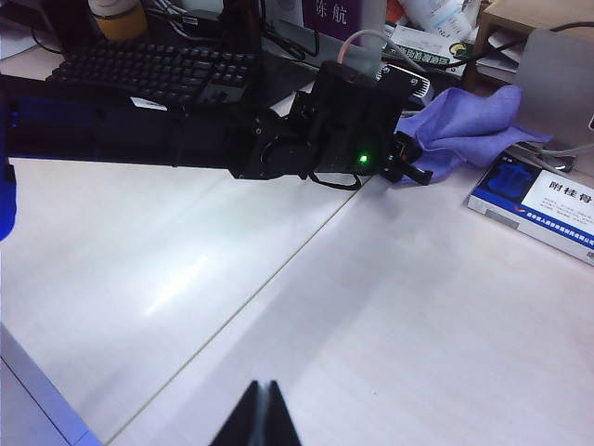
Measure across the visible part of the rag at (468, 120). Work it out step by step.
Physical size ≈ 11.9 cm
Endpoints: (454, 88), (488, 165)
Size in the image = √((488 − 454)² + (165 − 88)²) = 84 px
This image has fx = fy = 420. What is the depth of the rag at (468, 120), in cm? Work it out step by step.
Distance from the camera = focal length × physical size ÷ size in the image = 420 × 11.9 ÷ 84 = 59.5 cm
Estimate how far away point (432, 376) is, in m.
0.40
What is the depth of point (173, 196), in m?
0.57
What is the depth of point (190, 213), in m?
0.55
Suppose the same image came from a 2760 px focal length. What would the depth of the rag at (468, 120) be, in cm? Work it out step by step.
Distance from the camera = focal length × physical size ÷ size in the image = 2760 × 11.9 ÷ 84 = 391.0 cm
